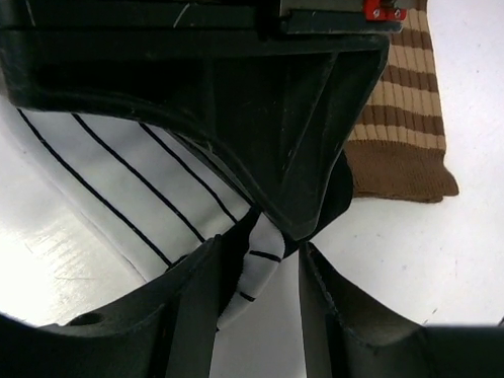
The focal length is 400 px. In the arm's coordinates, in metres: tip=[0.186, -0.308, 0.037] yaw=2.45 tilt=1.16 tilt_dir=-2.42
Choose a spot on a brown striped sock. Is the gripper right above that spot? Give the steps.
Brown striped sock: pixel (395, 149)
Going straight down, the gripper lands at: (255, 251)
Gap right in the image ≈ 0.074 m
Gap up in the image ≈ 0.056 m
Image right, in the arm's axes = (cos(yaw), sin(yaw)) = (cos(2.45), sin(2.45)) = (-0.770, 0.638)
Image up, in the arm's axes = (-sin(yaw), cos(yaw)) = (-0.638, -0.770)
Move = gap right × image right + gap up × image up = 0.074 × (-0.770, 0.638) + 0.056 × (-0.638, -0.770) = (-0.093, 0.004) m
Goal = tip + move = (0.186, -0.308) + (-0.093, 0.004) = (0.093, -0.304) m
Distance to move = √((-0.093)² + 0.004²) = 0.093 m
Lined up (within 0.02 m)? 0.093 ≥ 0.02, so no
